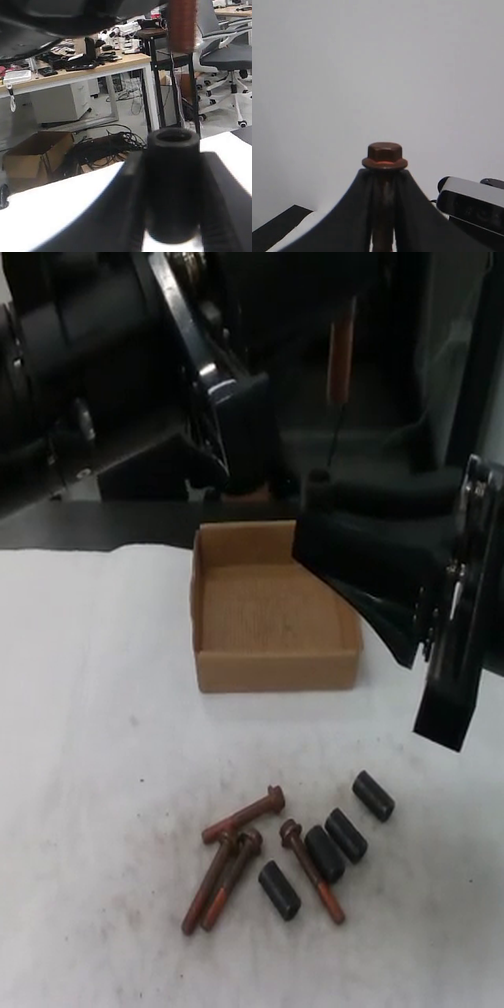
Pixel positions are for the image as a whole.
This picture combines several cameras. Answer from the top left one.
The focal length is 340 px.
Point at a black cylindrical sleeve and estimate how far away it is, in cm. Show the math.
Pixel: (173, 192)
Edge pixels: (172, 127), (175, 244)
Size in pixels = sqrt((175 - 172)^2 + (244 - 127)^2) = 117 px
Real size: about 3.6 cm
Distance = focal length * real size / size in pixels = 340 * 3.6 / 117 = 10.5 cm
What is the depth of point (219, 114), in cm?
286.5
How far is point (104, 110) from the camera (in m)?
3.221
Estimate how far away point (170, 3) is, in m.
0.105
